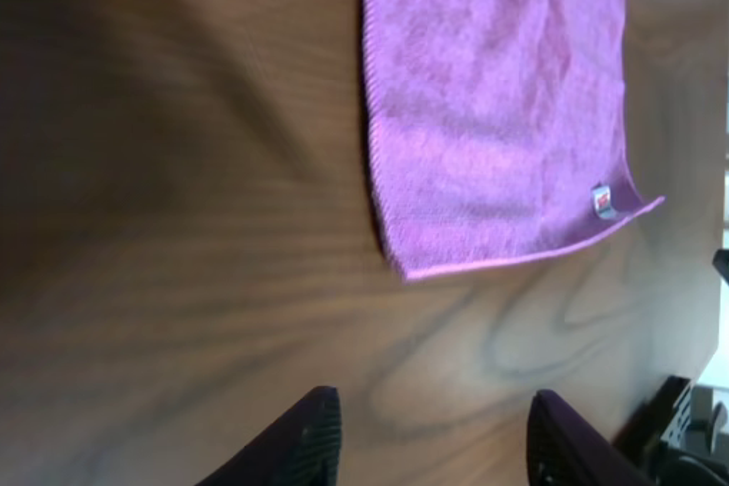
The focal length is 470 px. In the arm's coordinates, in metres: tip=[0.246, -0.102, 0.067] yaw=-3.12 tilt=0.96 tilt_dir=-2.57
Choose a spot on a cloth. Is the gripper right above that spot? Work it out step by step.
Cloth: pixel (495, 76)
Where the gripper would land: (226, 348)
Error right in the image: about 0.147 m
Error up in the image: about 0.126 m
Image right, in the arm's axes = (cos(yaw), sin(yaw)) = (cos(-3.12), sin(-3.12)) = (-1.000, -0.022)
Image up, in the arm's axes = (-sin(yaw), cos(yaw)) = (0.022, -1.000)
Move = error right * image right + error up * image up = 0.147 * (-1.000, -0.022) + 0.126 * (0.022, -1.000) = (-0.144, -0.129) m
New position = tip + move = (0.246, -0.102) + (-0.144, -0.129) = (0.102, -0.231) m
Length of the move = sqrt((-0.144)^2 + (-0.129)^2) = 0.193 m
Lined up (within 0.02 m)? 0.193 >= 0.02, so no
